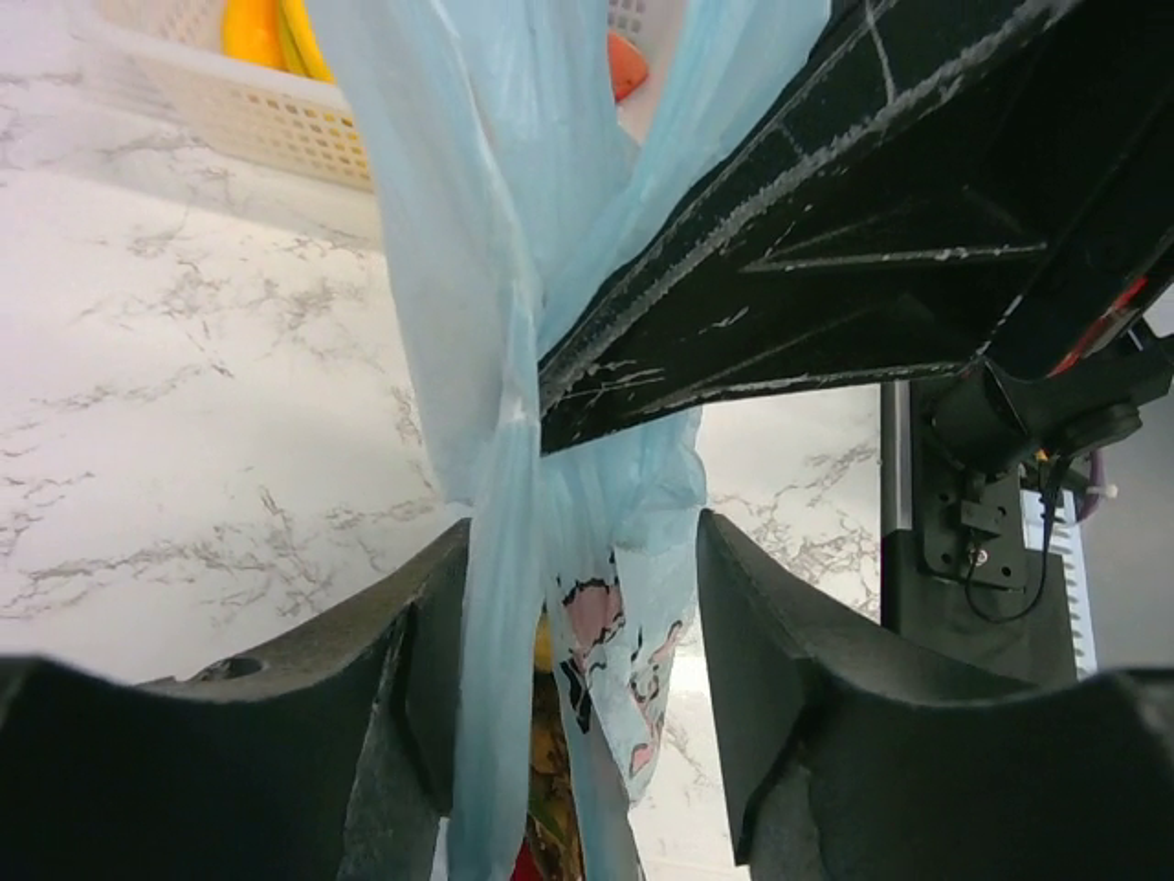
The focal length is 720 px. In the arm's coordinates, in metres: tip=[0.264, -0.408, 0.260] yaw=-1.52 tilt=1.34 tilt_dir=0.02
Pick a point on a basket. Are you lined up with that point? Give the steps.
Basket: pixel (283, 120)
Where the gripper would land if it went straight down: (589, 533)
Gap right in the picture ≈ -0.158 m
Gap up in the picture ≈ 0.298 m
Picture right, in the arm's axes = (cos(yaw), sin(yaw)) = (cos(-1.52), sin(-1.52)) = (0.051, -0.999)
Picture up, in the arm's axes = (-sin(yaw), cos(yaw)) = (0.999, 0.051)
Move = gap right · picture right + gap up · picture up = -0.158 · (0.051, -0.999) + 0.298 · (0.999, 0.051) = (0.290, 0.173) m
Target = tip + move = (0.264, -0.408) + (0.290, 0.173) = (0.554, -0.235) m
Length of the move = √(0.290² + 0.173²) = 0.338 m
Lined up (within 0.02 m)? 0.338 ≥ 0.02, so no
